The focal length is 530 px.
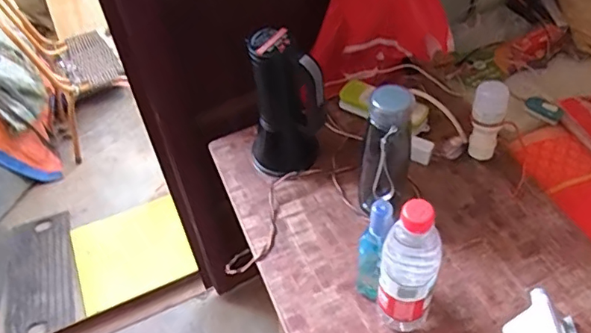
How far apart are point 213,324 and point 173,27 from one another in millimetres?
825

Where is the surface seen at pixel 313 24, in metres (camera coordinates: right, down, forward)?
(0.032, -0.259, 0.972)

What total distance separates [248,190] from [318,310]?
221 mm

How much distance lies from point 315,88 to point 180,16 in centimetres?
28.4

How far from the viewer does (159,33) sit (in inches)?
34.19

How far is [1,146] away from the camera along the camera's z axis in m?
1.636

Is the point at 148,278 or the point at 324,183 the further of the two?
the point at 148,278

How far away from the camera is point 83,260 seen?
168.6cm

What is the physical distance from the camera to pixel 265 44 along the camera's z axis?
0.678 meters

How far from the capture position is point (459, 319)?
680 millimetres

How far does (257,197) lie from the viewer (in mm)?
813

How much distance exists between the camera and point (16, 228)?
162.5cm

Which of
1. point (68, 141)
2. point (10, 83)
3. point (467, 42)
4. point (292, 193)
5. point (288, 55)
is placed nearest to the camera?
point (288, 55)

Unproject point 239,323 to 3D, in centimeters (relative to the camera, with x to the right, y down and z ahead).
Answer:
(-14.4, 40.7, 138.0)

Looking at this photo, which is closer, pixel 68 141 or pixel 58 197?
pixel 58 197

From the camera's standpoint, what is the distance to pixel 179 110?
3.201ft

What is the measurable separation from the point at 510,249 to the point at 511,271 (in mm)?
35

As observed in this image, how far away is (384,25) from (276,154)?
305mm

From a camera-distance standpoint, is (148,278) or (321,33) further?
(148,278)

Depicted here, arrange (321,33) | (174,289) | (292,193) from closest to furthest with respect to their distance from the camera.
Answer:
(292,193) < (321,33) < (174,289)

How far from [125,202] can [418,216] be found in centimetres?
133.2

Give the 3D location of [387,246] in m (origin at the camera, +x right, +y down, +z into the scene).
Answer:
(0.100, 0.086, 0.579)

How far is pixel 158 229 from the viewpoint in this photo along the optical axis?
173.7 cm
